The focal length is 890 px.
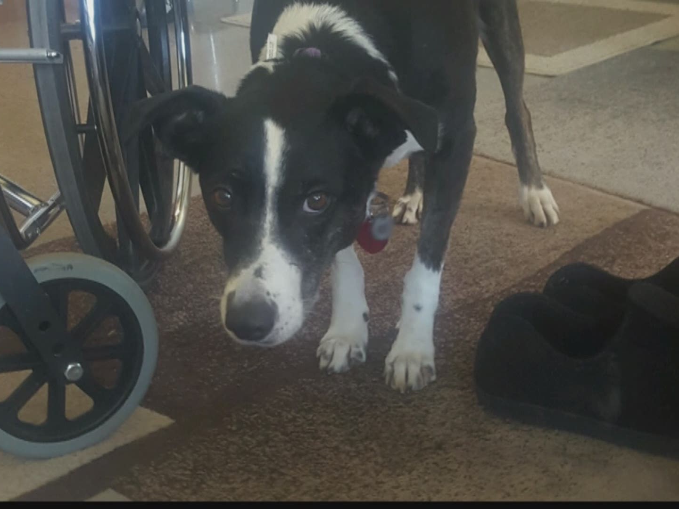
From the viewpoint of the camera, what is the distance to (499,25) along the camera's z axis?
1.61m

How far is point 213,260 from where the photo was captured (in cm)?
132

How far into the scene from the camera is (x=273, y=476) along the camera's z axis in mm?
1062

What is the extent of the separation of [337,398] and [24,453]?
1.39 feet

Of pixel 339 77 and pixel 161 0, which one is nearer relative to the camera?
pixel 339 77

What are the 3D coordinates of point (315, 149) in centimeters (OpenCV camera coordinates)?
(-3, -13, 109)

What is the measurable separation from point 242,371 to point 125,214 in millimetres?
283

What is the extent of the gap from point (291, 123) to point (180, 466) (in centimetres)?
43

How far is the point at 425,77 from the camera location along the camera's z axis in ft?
4.20

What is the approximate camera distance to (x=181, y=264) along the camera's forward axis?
1400 mm

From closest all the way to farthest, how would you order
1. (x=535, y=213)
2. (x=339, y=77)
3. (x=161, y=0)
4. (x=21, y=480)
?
(x=21, y=480) < (x=339, y=77) < (x=161, y=0) < (x=535, y=213)

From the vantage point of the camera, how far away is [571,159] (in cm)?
195

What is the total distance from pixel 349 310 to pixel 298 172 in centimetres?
38

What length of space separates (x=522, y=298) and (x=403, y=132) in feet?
1.01

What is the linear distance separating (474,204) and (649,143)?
1.48 feet

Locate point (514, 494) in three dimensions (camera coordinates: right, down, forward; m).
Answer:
(0.20, 0.27, 1.01)

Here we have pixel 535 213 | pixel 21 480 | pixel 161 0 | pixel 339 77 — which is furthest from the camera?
pixel 535 213

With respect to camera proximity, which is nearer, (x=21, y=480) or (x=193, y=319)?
(x=21, y=480)

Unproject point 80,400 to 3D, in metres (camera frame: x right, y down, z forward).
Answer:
(-0.31, 0.18, 1.07)

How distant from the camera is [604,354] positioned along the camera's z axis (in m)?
1.12

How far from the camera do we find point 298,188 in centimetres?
107

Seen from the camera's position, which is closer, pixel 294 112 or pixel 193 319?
pixel 294 112

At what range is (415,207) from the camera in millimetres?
1711
